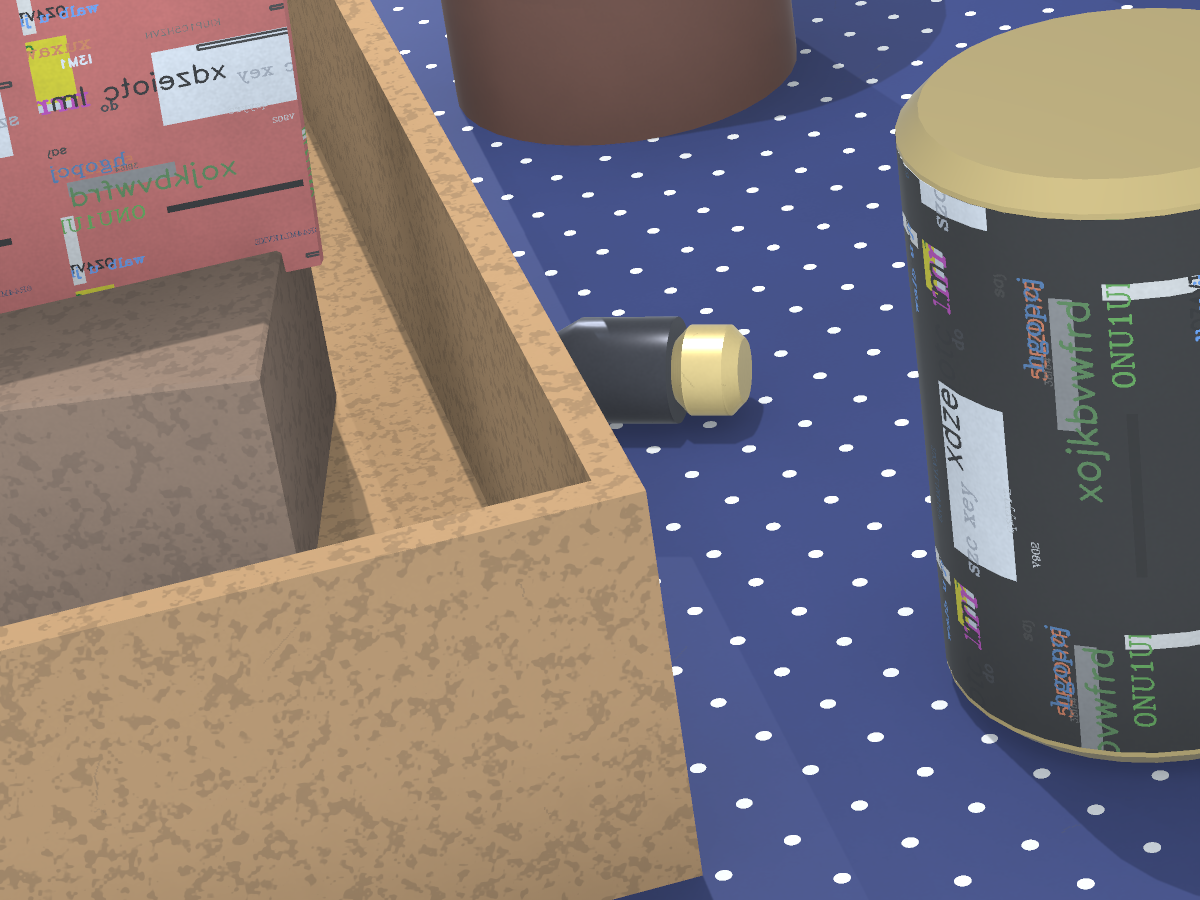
Work out how far point 425,128 is from the camera's viewpoint.
1. 32.5 centimeters
2. 64.5 centimeters

2. 64.5 centimeters

Work out how far point 944,326 is from point 1175,297.
1. 4.2 centimeters
2. 2.2 centimeters
3. 8.0 centimeters

1. 4.2 centimeters

Tell me the distance from the viewpoint to point 1155,219.
1. 107.3 centimeters
2. 50.5 centimeters
3. 23.7 centimeters
4. 228.1 centimeters

2. 50.5 centimeters

Which sits in front relative to the camera, the plug located at 660,367 or point 305,888?
1. the plug located at 660,367
2. point 305,888

2. point 305,888

